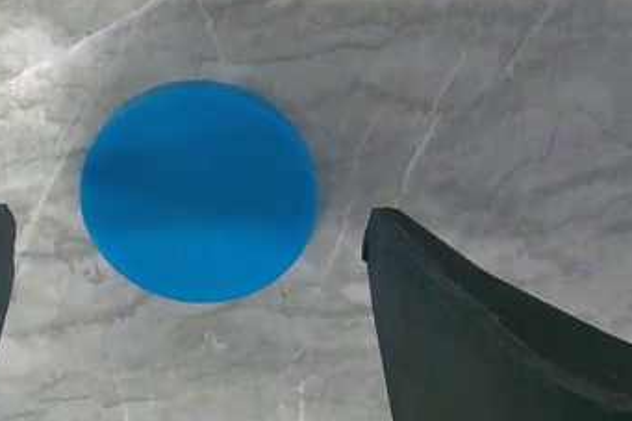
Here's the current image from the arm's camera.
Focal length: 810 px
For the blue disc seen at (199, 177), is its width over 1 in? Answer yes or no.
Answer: yes
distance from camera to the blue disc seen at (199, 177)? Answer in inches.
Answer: 6.6 in
